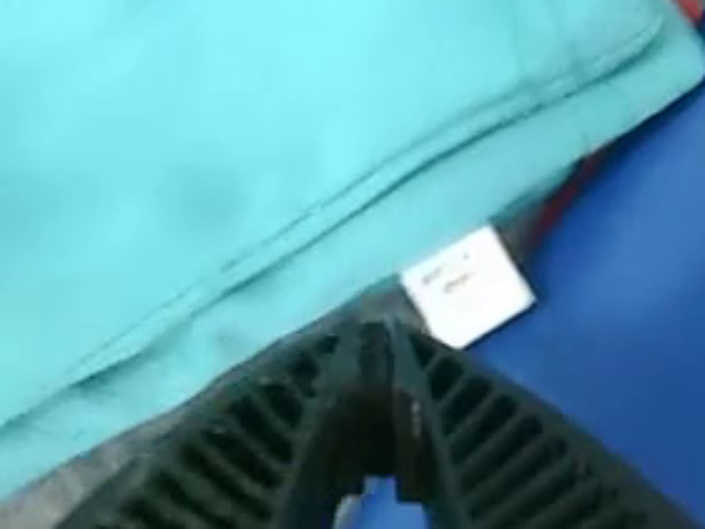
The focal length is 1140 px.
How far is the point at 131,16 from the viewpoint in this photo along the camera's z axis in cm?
16.3

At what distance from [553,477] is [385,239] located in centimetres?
5.9

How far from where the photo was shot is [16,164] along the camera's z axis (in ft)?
0.551

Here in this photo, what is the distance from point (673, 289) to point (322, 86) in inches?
2.27

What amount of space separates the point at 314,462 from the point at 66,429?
0.067m

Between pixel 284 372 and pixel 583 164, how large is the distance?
0.065 meters

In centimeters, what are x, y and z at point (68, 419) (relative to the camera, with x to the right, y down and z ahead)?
(-4.0, 2.2, 16.8)

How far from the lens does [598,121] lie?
15.4 centimetres

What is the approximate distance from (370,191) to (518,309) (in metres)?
0.027

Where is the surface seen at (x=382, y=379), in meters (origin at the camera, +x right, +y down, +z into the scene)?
(0.003, 0.013, 0.128)

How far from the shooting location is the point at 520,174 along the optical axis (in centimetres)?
15.5

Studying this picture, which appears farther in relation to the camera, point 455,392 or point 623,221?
point 623,221

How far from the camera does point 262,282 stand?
0.161 meters

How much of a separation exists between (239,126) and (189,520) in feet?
0.241

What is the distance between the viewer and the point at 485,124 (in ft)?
0.497

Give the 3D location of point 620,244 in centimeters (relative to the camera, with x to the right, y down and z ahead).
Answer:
(3.8, -0.3, 16.1)

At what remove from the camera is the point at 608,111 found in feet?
0.503

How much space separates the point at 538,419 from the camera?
11.3 cm

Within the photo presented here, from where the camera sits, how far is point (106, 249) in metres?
0.165

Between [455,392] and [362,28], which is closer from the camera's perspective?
[455,392]
